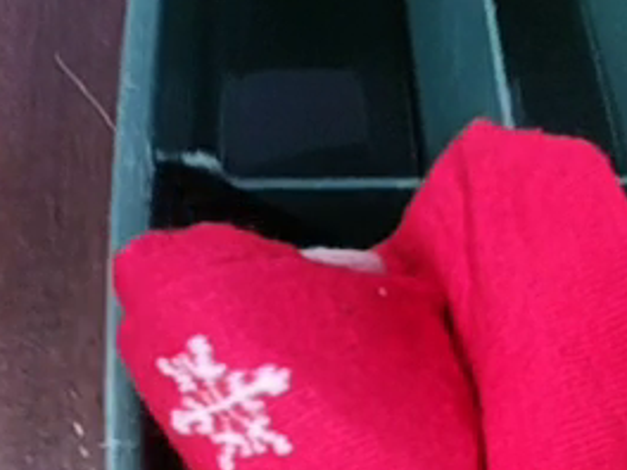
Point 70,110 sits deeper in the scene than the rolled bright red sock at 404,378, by five inches.
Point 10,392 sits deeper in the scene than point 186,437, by four inches.
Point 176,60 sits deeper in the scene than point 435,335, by two inches.
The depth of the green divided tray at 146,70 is five inches.
